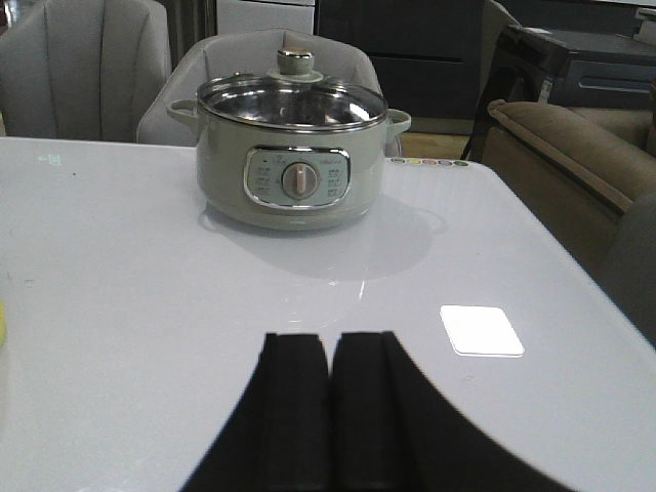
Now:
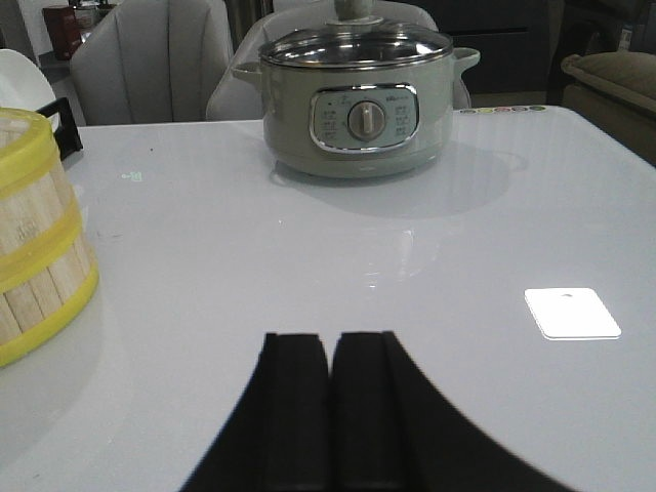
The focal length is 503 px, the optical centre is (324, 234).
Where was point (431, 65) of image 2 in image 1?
[365, 132]
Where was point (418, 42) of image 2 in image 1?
[356, 101]
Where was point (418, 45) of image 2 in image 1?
[355, 106]
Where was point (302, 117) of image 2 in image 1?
[237, 169]
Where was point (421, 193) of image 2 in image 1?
[348, 251]
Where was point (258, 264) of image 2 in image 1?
[180, 326]
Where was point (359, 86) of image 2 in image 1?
[295, 148]
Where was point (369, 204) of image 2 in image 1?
[297, 260]
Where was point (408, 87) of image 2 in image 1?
[342, 152]
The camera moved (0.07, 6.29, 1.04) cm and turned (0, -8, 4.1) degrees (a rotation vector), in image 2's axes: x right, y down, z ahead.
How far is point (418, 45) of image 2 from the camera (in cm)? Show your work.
In image 1: (355, 106)
Lens distortion: small
Without the rotation = (355, 106) rotated by (0, 8, -4.1) degrees = (417, 99)
Disparity in y = 99 - 45 = 54 px
Pixels from centre = 99 - 234 = -135 px
Depth = (focal length * move down - pixels from centre * move ahead) / disparity = (503 * 6.29 - (-135) * 1.04) / 54 = (3163.87 - (-140.4)) / 54 = 3304.27 / 54 = 61.2 cm
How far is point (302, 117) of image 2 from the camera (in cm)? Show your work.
In image 1: (237, 169)
Lens distortion: small
Without the rotation = (237, 169) rotated by (0, 8, -4.1) degrees = (304, 174)
Disparity in y = 174 - 117 = 57 px
Pixels from centre = 174 - 234 = -60 px
Depth = (focal length * move down - pixels from centre * move ahead) / disparity = (503 * 6.29 - (-60) * 1.04) / 57 = (3163.87 - (-62.4)) / 57 = 3226.27 / 57 = 56.6 cm
